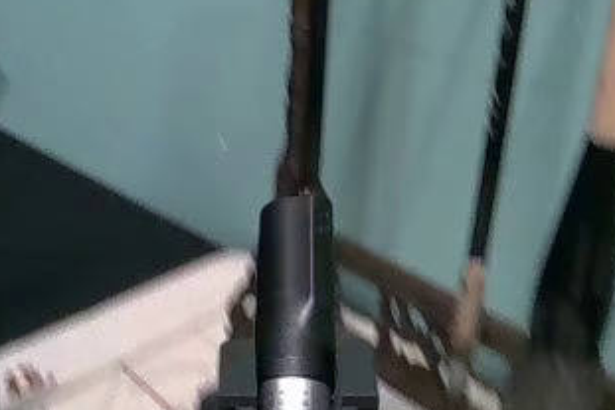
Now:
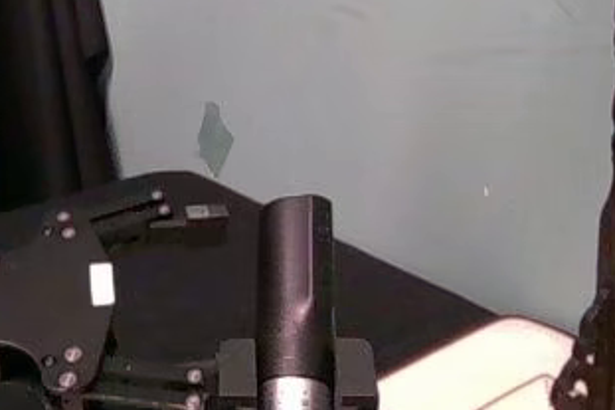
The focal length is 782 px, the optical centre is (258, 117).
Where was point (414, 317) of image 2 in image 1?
[152, 251]
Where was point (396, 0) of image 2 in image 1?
out of view
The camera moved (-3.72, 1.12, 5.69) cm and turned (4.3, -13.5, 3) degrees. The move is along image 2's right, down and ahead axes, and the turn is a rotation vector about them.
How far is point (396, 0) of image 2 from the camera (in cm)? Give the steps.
Same point in image 1: out of view, so can't triangulate
Depth by eye ≈ 52.1 cm
